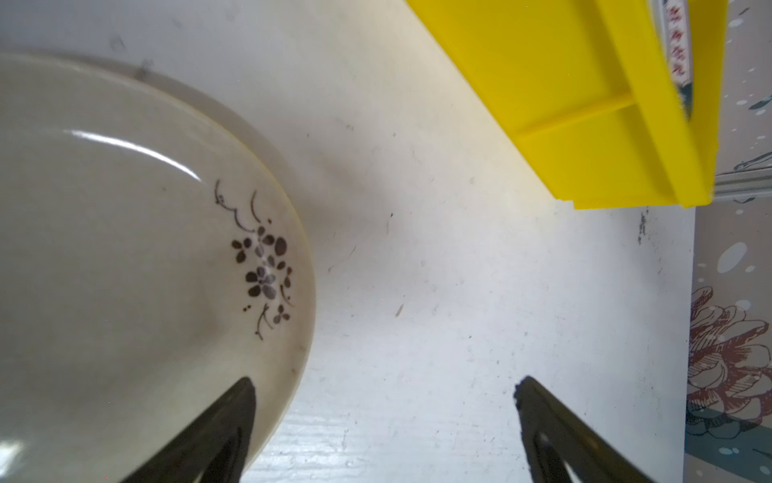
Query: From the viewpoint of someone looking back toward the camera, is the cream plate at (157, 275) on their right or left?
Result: right
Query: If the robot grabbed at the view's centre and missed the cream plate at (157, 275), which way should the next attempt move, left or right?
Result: left
